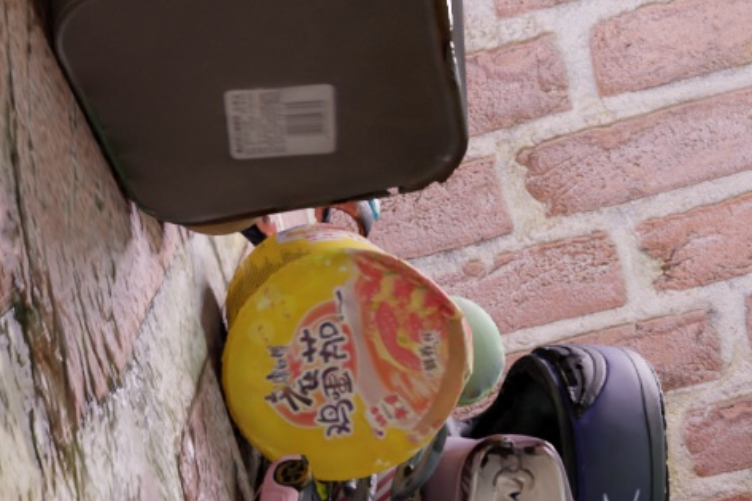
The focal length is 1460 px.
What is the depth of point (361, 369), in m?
0.797
